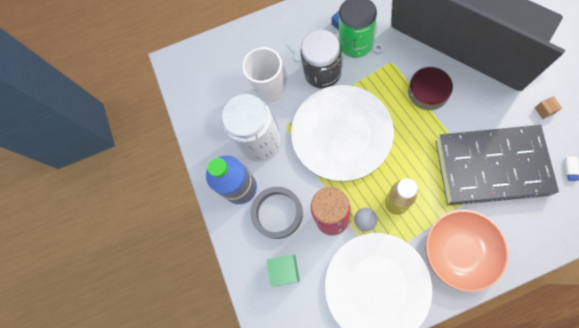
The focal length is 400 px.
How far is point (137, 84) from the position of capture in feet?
6.507

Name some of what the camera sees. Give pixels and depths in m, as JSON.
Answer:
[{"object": "cup", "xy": [263, 70], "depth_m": 0.814}, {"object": "bottle", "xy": [401, 196], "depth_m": 0.631}, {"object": "ball", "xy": [365, 219], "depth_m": 0.702}, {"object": "jar", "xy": [331, 211], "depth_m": 0.605}]

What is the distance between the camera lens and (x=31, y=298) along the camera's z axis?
5.739 feet

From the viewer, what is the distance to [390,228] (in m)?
0.733

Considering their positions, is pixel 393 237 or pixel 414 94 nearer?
pixel 393 237

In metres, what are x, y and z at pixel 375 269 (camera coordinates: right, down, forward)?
(0.157, 0.193, 0.712)

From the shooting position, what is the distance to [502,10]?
0.819 metres

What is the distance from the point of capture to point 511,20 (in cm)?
81.0

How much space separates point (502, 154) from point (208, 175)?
0.534 metres

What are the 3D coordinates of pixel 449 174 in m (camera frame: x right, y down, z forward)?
(0.296, 0.020, 0.711)

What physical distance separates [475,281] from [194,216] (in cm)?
131.2

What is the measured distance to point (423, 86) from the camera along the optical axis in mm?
767

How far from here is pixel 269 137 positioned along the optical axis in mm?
721

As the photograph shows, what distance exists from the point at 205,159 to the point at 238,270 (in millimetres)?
234

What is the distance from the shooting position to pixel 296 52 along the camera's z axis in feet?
2.830

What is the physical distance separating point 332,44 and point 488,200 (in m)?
0.413
